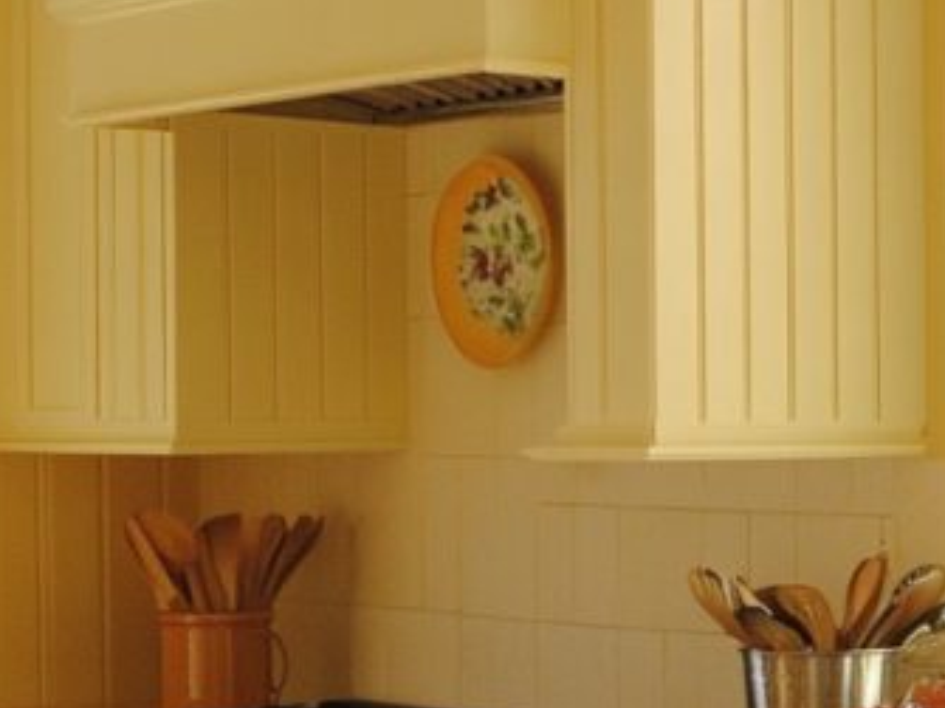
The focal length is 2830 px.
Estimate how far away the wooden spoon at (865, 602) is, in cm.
369.7
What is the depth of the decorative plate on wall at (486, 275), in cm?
425.4
